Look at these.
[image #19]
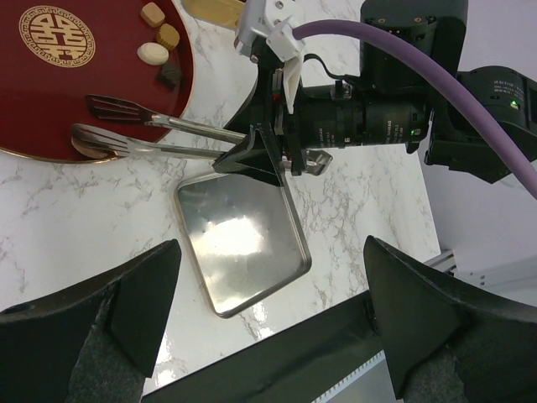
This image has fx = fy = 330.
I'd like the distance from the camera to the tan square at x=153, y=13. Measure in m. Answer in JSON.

{"answer_m": 0.425}

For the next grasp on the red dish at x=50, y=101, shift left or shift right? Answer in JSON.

{"answer": "left"}

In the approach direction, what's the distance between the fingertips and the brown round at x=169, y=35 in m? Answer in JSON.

{"answer_m": 0.358}

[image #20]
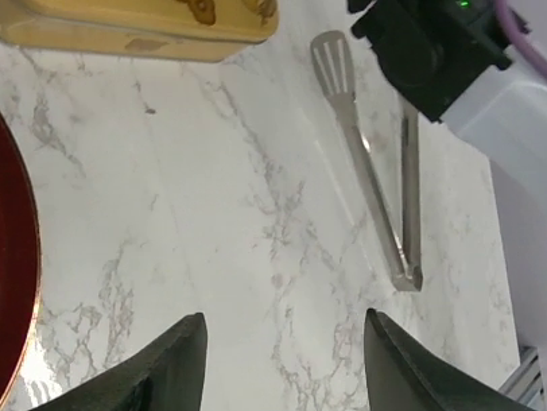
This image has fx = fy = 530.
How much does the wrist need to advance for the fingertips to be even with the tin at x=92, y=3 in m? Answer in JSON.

{"answer_m": 0.201}

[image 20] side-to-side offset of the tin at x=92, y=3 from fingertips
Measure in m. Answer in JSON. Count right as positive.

{"right_m": -0.102}

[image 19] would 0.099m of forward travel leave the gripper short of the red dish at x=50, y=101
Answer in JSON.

{"answer": true}

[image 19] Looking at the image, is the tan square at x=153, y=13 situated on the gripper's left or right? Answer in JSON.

{"answer": "left"}

